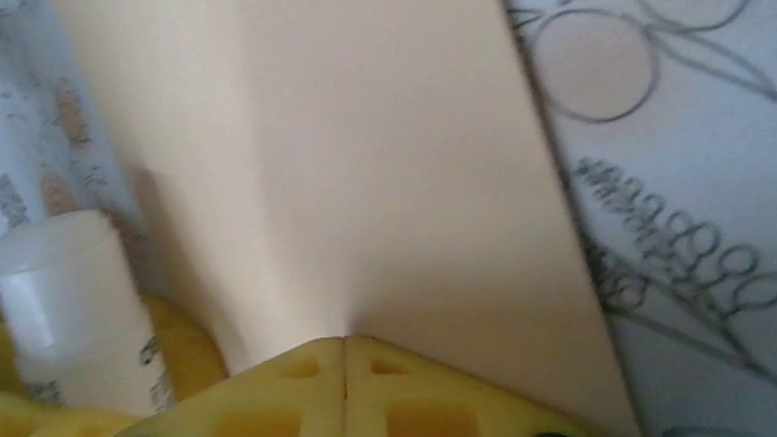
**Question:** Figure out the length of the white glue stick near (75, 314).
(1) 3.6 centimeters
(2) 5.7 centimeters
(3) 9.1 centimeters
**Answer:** 1

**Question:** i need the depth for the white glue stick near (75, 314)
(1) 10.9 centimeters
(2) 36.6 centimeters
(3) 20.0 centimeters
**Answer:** 1

